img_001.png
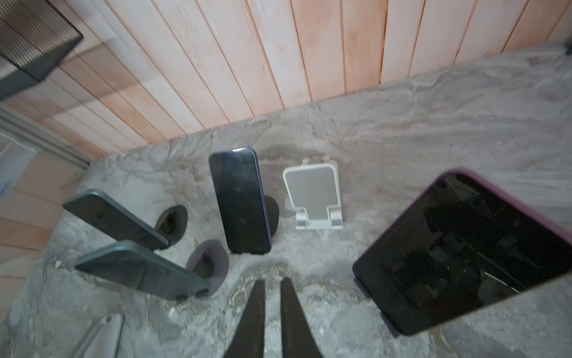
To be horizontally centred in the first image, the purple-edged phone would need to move left.
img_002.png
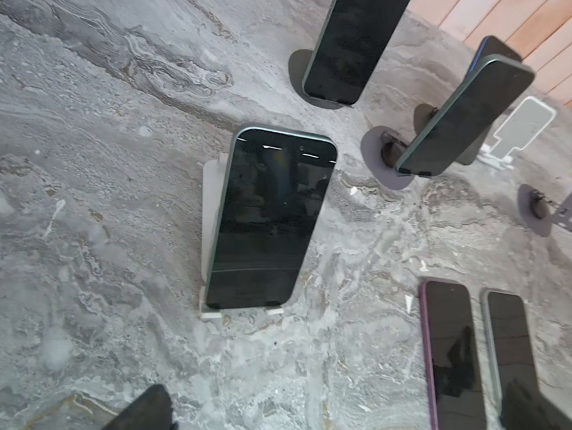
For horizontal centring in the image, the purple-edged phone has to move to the left.
